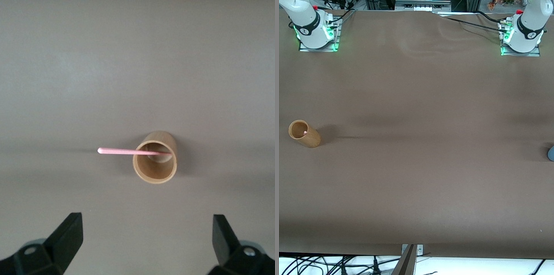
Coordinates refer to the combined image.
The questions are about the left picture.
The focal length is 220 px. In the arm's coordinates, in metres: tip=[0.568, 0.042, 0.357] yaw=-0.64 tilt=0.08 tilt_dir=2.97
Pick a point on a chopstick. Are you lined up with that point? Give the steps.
Chopstick: pixel (135, 151)
Spot straight below the gripper: (169, 140)
Gap right in the image ≈ -0.054 m
Gap up in the image ≈ 0.002 m
Image right, in the arm's axes = (cos(yaw), sin(yaw)) = (cos(-0.64), sin(-0.64)) = (0.802, -0.597)
Image up, in the arm's axes = (-sin(yaw), cos(yaw)) = (0.597, 0.802)
Move = gap right * image right + gap up * image up = -0.054 * (0.802, -0.597) + 0.002 * (0.597, 0.802) = (-0.042, 0.034) m
New position = tip + move = (0.568, 0.042) + (-0.042, 0.034) = (0.526, 0.076) m
Length of the move = sqrt((-0.042)^2 + 0.034^2) = 0.054 m
Lined up (within 0.02 m)? 0.054 >= 0.02, so no
